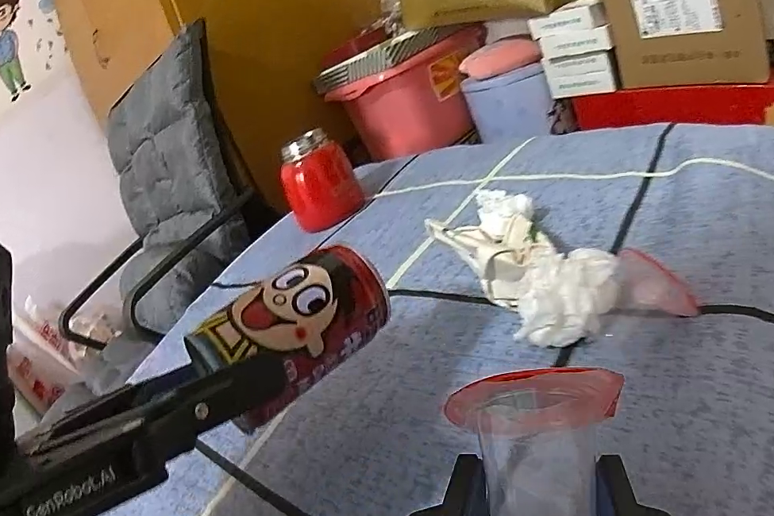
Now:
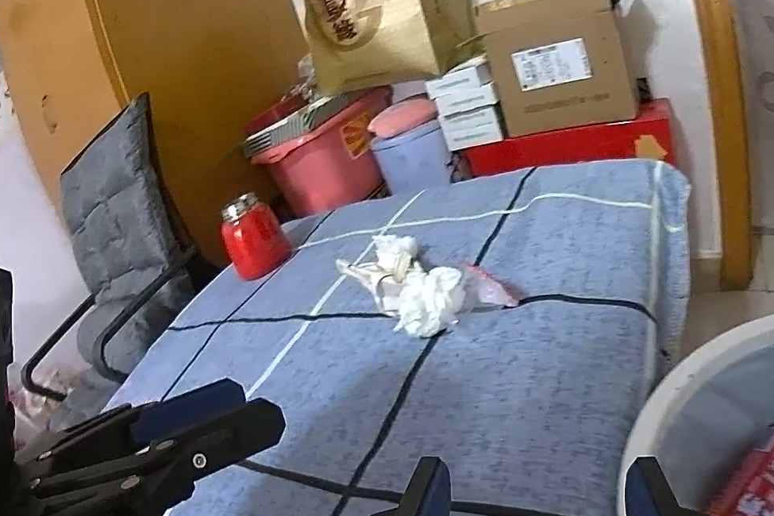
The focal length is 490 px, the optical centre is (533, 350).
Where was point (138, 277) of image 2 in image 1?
[186, 221]
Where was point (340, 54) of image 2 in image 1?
out of view
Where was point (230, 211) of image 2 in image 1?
[292, 149]
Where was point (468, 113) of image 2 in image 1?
[578, 57]
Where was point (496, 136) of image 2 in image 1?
[608, 86]
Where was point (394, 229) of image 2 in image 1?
[498, 183]
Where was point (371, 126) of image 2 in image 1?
[463, 66]
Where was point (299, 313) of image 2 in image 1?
hidden
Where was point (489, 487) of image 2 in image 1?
out of view
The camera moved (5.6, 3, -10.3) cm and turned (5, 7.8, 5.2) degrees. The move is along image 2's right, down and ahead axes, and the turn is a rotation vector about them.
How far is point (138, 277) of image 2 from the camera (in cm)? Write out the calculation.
Match in image 1: (186, 221)
Lens distortion: too large to triangulate
Depth by eye ≈ 63.5 cm
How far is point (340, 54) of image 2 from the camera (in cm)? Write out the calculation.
Match in image 1: out of view, so can't triangulate
Depth by eye ≈ 76.3 cm
